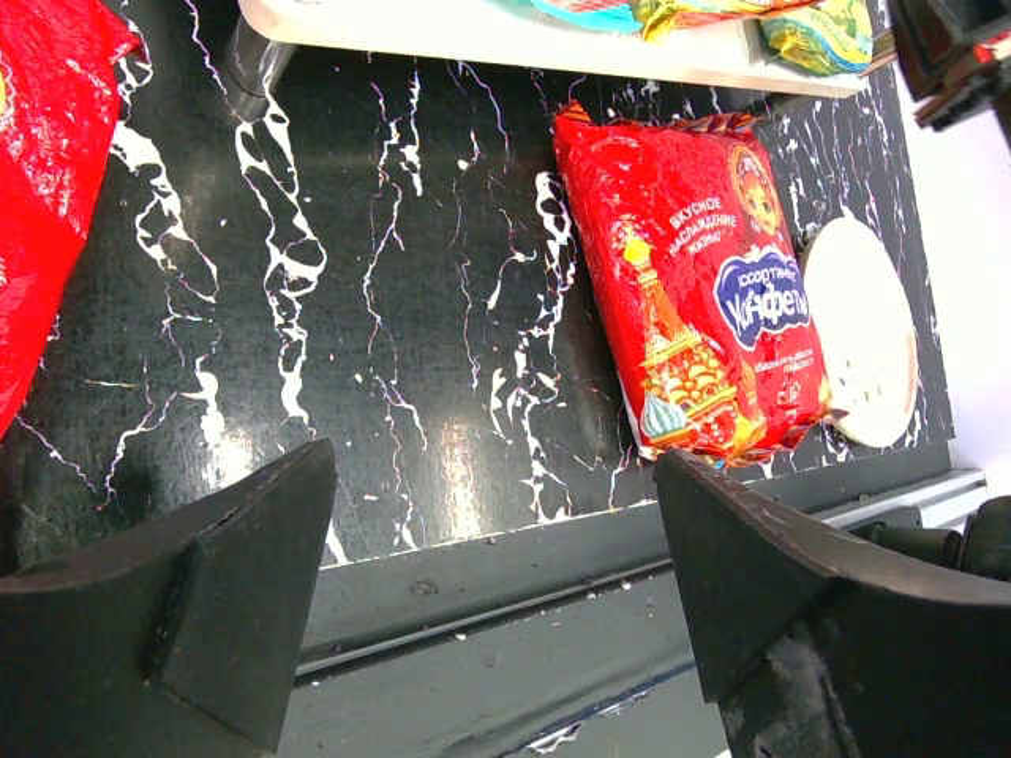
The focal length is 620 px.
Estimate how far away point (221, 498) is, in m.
0.103
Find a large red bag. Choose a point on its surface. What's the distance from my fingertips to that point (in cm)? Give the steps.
Where the fingertips would meet: pixel (499, 464), depth ~ 14.9 cm
Large red bag: pixel (675, 206), depth ~ 35.7 cm
Ahead = object depth - fingertip depth = 35.7 - 14.9 = 20.8 cm
Right of the fingertips ~ 9.9 cm
Down from the fingertips ~ -12.3 cm
Distance = sqrt(ahead**2 + right**2 + down**2) = sqrt(20.8**2 + 9.9**2 + (-12.3)**2) = 26.1 cm
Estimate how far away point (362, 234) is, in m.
0.290
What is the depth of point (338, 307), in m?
0.279
